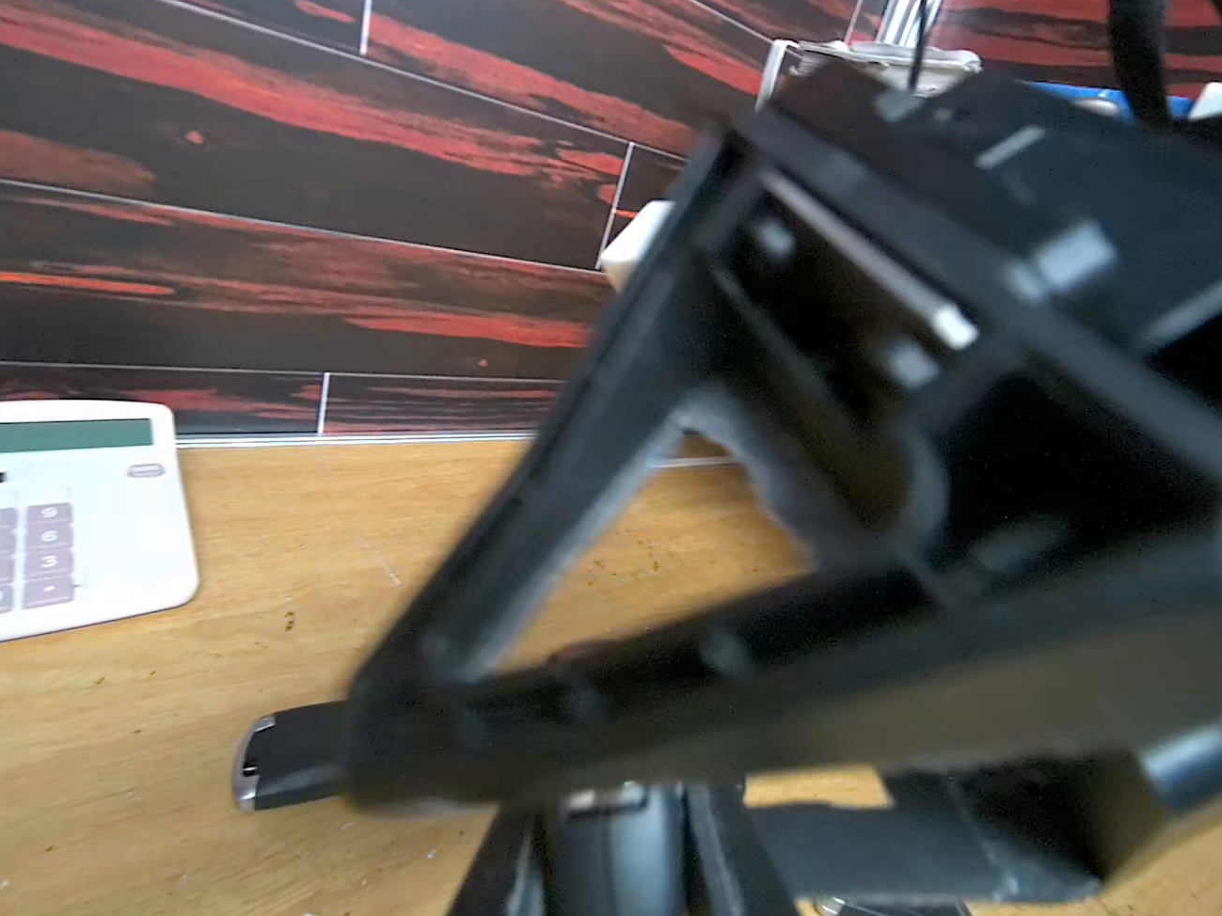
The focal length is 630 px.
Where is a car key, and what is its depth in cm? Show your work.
Pixel: (616, 903)
Edge pixels: (555, 878), (683, 873)
Size in pixels = √((683 - 555)² + (878 - 873)²) = 128 px
True size ≈ 1.4 cm
Distance = focal length × true size / size in pixels = 630 × 1.4 / 128 = 6.9 cm
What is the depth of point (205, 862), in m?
0.236
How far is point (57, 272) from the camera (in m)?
0.403
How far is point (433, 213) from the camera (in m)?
0.507
